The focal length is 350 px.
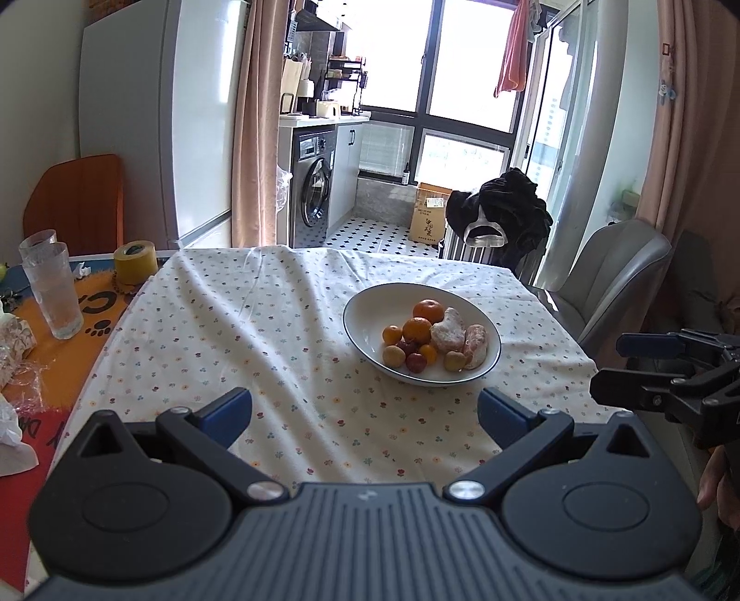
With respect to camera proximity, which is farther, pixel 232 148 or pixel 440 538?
pixel 232 148

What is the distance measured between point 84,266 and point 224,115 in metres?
0.788

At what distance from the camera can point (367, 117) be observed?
8.499ft

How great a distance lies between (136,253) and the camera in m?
0.487

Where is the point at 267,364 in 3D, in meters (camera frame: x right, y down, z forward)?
(-0.112, 0.065, 0.379)

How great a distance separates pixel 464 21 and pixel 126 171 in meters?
2.709

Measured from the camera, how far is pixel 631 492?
0.152 ft

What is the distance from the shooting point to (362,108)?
2.634 metres

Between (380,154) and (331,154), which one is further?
(380,154)

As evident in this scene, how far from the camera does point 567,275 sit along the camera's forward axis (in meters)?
1.325

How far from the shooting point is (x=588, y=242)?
3.920 ft

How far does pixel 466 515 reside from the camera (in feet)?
0.168

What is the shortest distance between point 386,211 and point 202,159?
7.190ft

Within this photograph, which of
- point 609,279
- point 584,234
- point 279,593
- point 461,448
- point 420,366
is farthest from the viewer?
point 584,234

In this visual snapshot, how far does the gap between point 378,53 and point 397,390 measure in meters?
3.041

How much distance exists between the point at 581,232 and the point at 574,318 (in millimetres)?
377

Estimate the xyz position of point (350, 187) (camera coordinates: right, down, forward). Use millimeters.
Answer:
(-125, -1012, 2766)

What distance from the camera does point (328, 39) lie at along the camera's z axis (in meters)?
2.265

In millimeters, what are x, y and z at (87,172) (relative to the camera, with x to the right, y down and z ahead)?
(-942, -459, 806)

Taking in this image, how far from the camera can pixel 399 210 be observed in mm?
2988

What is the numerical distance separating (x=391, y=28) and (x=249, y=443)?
3.184 metres

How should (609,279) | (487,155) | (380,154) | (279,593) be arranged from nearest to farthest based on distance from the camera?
(279,593), (609,279), (487,155), (380,154)

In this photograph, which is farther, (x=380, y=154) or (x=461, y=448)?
(x=380, y=154)
